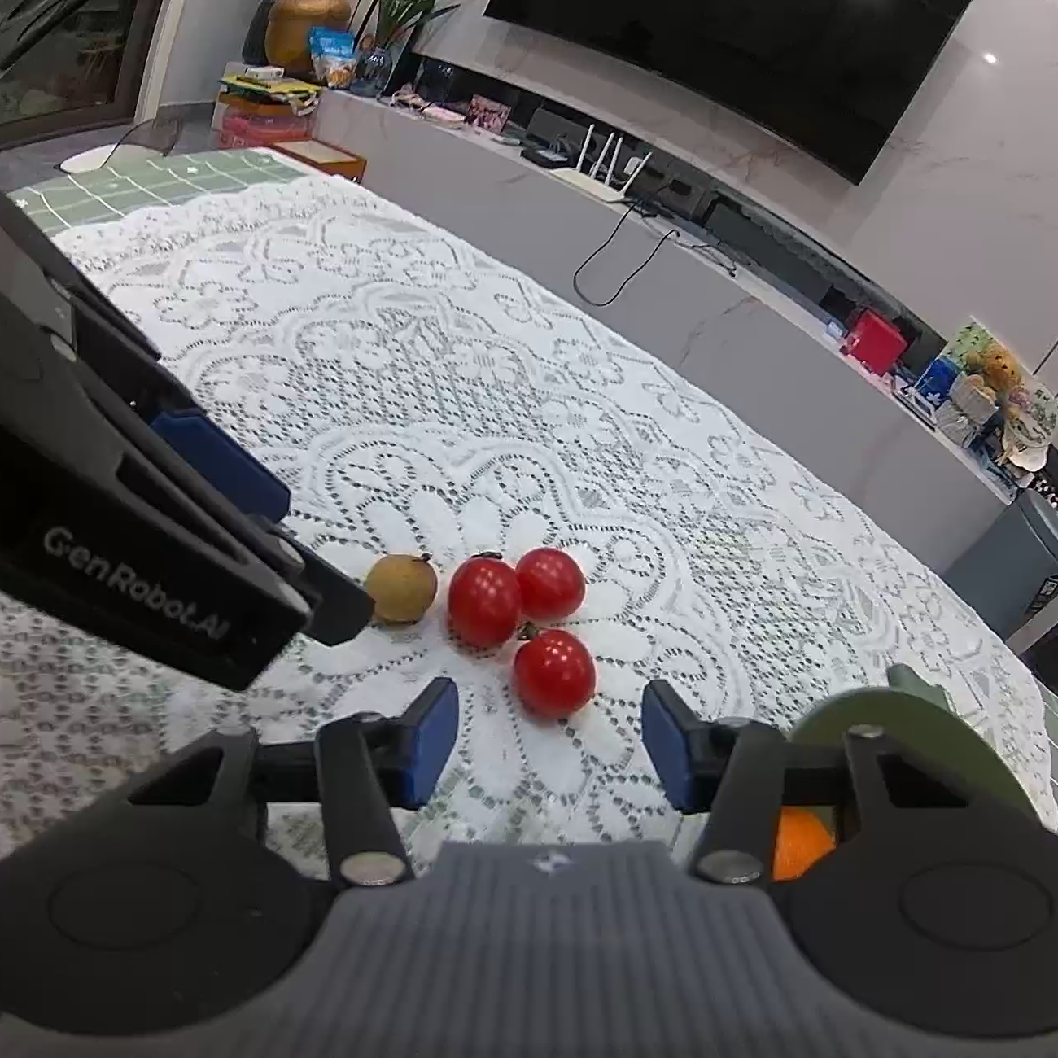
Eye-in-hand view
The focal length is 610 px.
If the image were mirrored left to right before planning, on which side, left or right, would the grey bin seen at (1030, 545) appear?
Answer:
left
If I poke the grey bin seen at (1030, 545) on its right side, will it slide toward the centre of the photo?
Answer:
yes
